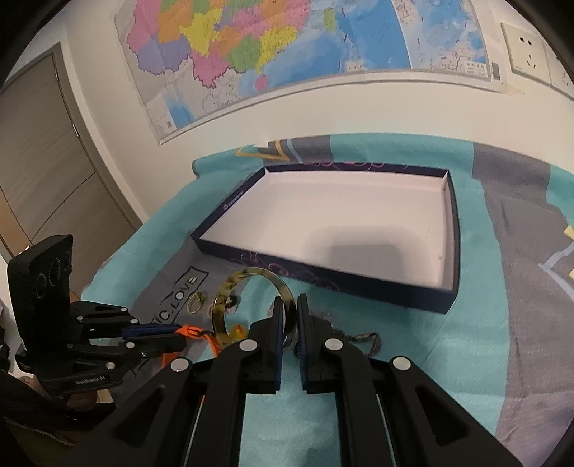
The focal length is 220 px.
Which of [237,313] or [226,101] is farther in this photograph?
[226,101]

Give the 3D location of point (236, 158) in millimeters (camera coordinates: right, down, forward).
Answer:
(-127, -218, 496)

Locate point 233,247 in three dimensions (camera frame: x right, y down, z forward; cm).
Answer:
(-5.7, -0.1, 22.6)

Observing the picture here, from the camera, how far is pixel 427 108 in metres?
0.240

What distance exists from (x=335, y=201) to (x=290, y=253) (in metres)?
0.098

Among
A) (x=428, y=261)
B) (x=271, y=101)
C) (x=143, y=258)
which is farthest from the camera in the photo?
(x=271, y=101)

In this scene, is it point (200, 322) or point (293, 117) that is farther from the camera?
point (293, 117)

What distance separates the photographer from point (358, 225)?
0.770ft

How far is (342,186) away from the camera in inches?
11.74

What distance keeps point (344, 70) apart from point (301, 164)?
0.185 metres

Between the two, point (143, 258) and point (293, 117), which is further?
point (293, 117)

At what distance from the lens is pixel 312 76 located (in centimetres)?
29.5

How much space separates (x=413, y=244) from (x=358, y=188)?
0.403 ft

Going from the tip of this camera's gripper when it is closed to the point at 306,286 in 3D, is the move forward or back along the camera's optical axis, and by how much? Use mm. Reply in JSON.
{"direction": "forward", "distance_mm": 71}

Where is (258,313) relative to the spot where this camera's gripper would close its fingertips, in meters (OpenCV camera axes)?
(-0.029, 0.023, 0.067)

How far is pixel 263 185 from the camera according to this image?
1.209 ft

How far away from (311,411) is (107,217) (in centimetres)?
150.4

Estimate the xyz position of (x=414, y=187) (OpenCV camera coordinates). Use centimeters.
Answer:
(16.8, -8.1, 25.0)

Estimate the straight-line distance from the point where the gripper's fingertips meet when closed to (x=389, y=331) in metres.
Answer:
0.081

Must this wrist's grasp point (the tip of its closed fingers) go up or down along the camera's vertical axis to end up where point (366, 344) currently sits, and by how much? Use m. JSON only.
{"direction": "down", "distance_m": 0.034}

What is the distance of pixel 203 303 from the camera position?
0.224m

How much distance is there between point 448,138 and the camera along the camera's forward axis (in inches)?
9.84

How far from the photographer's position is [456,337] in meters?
0.118

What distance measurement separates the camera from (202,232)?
28.7 centimetres

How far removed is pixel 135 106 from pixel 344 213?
84.9cm

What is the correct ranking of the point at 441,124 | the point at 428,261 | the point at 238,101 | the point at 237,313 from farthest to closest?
the point at 238,101, the point at 441,124, the point at 237,313, the point at 428,261
